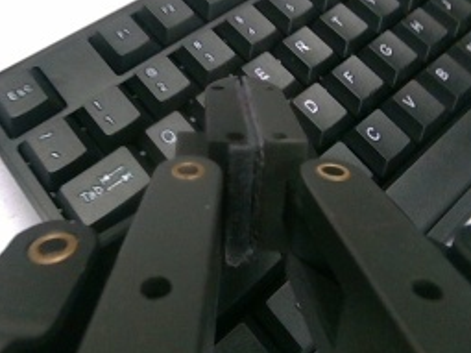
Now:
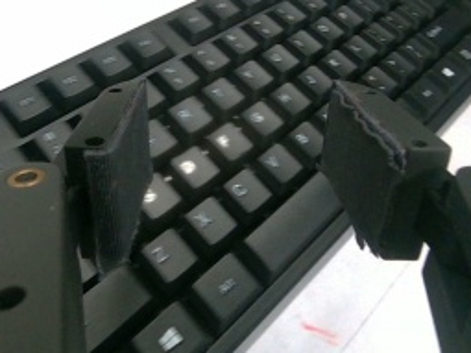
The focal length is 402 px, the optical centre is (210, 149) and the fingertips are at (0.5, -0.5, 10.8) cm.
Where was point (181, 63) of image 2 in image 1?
out of view
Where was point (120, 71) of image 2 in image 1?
out of view
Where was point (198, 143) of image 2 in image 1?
[319, 80]
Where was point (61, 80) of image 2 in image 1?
[158, 9]
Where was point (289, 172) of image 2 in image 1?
[428, 114]
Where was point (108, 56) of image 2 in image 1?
out of view
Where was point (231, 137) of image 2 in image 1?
[357, 73]
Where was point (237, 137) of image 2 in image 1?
[363, 73]
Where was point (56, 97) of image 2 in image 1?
[153, 28]
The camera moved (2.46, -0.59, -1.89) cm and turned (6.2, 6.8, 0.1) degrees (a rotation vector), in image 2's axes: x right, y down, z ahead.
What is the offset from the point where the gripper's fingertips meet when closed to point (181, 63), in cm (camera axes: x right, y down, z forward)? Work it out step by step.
Same point in image 1: out of view, so can't triangulate
Estimated depth: about 17.4 cm
Right of the camera = (x - centre x) * depth / focal length = (181 - 210) * 17.4 / 402 = -1.3 cm
Down from the camera = (y - centre y) * depth / focal length = (63 - 149) * 17.4 / 402 = -3.7 cm
Offset = (right, down, depth) - fingertips = (-1.3, -3.7, 17.4) - (0.5, -0.5, 10.8) = (-1.8, -3.2, 6.6) cm
Between the fingers? no
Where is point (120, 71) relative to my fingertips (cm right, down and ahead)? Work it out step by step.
Same point in image 1: out of view, so can't triangulate
Estimated depth: about 16.6 cm
Right of the camera = (x - centre x) * depth / focal length = (120 - 210) * 16.6 / 402 = -3.7 cm
Down from the camera = (y - centre y) * depth / focal length = (71 - 149) * 16.6 / 402 = -3.2 cm
Offset = (right, down, depth) - fingertips = (-3.7, -3.2, 16.6) - (0.5, -0.5, 10.8) = (-4.2, -2.7, 5.8) cm
Between the fingers? no
